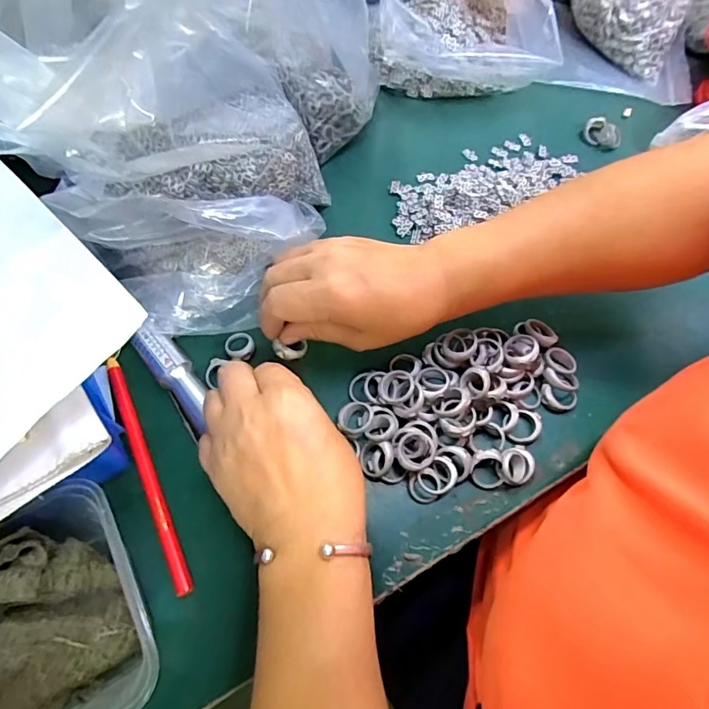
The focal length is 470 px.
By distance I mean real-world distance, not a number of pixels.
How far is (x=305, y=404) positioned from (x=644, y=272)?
0.213 m

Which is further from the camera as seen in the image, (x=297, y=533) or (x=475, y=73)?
(x=475, y=73)

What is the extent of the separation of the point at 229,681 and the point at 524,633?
0.555 feet

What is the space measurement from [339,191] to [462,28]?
20.6 centimetres

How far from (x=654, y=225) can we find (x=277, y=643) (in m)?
0.283

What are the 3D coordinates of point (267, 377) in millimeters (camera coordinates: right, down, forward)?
(-48, 13, 261)

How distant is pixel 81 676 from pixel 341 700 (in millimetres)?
130

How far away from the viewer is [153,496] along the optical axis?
0.283m

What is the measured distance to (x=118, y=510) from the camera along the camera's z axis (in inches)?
11.30

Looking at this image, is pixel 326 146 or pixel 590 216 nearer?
pixel 590 216

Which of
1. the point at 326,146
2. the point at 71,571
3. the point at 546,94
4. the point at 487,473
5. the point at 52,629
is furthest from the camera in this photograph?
the point at 546,94

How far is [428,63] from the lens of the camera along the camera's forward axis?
0.408 meters

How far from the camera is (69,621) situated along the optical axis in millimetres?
225

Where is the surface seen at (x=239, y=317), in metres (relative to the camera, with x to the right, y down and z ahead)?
(-0.082, -0.026, 0.337)

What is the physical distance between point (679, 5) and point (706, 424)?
0.445 meters

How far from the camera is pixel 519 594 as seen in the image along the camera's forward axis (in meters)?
0.196

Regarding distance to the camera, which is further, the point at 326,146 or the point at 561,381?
the point at 326,146

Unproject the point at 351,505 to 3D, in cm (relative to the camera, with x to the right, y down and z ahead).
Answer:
(-0.1, 7.6, 23.6)

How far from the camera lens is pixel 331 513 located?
0.228 m

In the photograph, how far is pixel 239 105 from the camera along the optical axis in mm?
336

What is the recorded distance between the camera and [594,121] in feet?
1.380

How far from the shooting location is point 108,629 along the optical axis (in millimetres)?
231

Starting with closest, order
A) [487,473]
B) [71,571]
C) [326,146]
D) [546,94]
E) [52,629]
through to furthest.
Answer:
[52,629]
[71,571]
[487,473]
[326,146]
[546,94]
